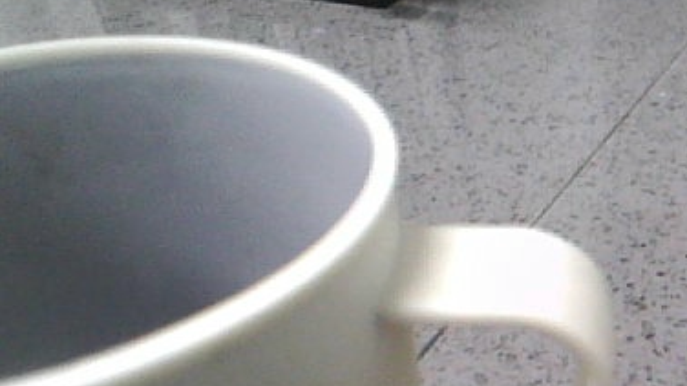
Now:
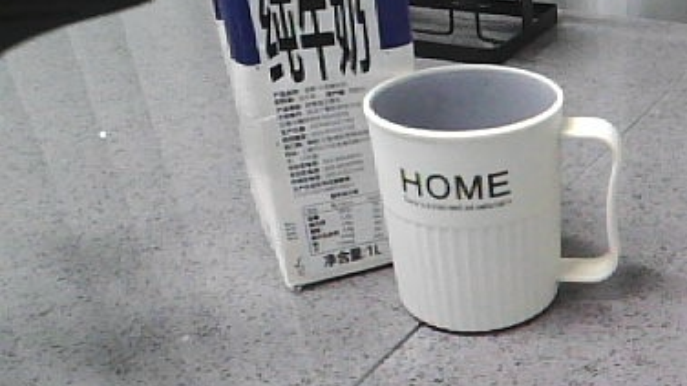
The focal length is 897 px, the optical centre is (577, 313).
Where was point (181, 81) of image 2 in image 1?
out of view
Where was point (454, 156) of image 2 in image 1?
out of view
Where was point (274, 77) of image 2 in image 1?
out of view
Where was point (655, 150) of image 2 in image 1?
[666, 182]
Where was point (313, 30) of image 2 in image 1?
out of view
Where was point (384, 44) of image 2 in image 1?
out of view
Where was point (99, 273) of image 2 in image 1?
out of view
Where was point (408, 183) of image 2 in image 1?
out of view
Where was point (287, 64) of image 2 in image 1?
out of view
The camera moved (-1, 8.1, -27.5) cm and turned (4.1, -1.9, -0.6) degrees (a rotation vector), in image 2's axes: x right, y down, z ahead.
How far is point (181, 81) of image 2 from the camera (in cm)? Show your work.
In image 1: out of view, so can't triangulate
Depth ≈ 67.5 cm
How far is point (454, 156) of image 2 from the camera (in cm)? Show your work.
In image 1: out of view, so can't triangulate
Depth ≈ 34.7 cm
